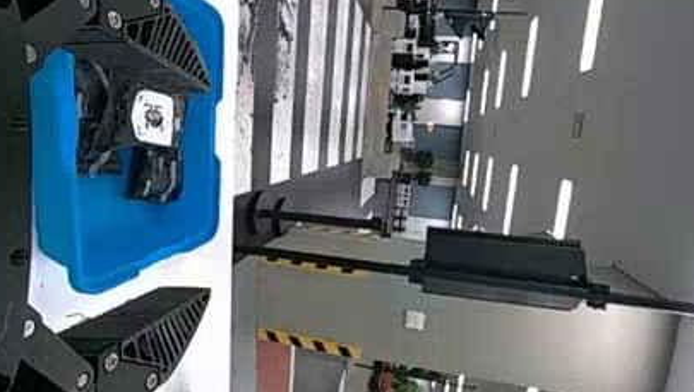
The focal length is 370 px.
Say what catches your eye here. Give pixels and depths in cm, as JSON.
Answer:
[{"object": "packets", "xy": [155, 170], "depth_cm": 45.3}]

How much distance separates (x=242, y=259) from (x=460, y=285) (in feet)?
4.649

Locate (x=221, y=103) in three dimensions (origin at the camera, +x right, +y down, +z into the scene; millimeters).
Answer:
(-222, -164, 651)

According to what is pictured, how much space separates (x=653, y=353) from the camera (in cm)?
229.5

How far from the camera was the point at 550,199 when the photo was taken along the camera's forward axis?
4.631 meters

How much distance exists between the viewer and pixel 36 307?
369mm

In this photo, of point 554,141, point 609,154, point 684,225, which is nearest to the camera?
point 684,225

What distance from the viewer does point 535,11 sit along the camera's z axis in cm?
641.6

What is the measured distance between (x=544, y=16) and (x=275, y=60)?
5235 millimetres

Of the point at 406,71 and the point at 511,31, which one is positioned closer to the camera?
the point at 511,31

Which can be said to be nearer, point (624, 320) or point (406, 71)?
point (624, 320)

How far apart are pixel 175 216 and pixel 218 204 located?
0.062 metres

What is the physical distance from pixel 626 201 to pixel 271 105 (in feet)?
9.484

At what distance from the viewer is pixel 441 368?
2594mm

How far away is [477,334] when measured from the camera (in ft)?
8.231

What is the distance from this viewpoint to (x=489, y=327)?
248.7 cm

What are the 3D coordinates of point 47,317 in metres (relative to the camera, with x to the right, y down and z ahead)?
(-0.312, 0.127, 0.380)

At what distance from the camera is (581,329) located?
7.753ft
